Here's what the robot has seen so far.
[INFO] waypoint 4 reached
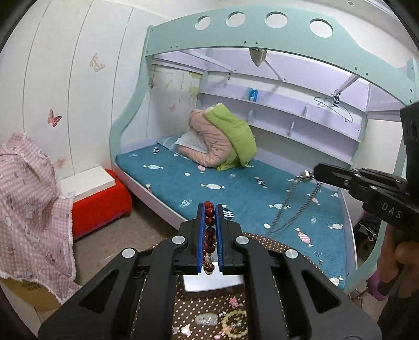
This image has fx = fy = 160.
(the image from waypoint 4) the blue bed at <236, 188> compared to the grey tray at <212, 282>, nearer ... the grey tray
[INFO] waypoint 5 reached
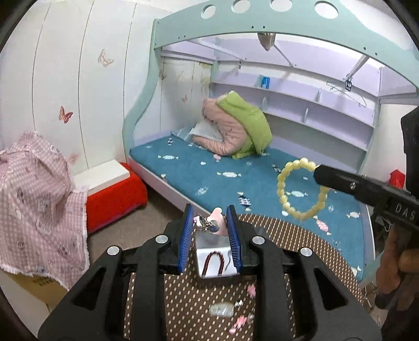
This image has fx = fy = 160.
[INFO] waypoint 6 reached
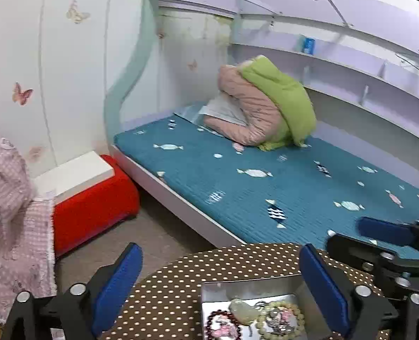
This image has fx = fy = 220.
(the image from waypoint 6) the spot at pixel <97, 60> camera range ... 101.5cm
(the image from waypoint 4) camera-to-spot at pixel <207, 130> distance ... 136.8cm
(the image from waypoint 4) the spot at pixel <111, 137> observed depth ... 118.5cm
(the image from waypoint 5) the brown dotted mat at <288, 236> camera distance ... 35.9cm
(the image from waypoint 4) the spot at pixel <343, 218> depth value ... 93.6cm
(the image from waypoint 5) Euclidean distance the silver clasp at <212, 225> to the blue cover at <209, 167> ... 107.9cm
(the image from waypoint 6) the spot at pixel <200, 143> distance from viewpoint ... 128.9cm
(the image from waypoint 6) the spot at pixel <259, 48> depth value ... 154.7cm
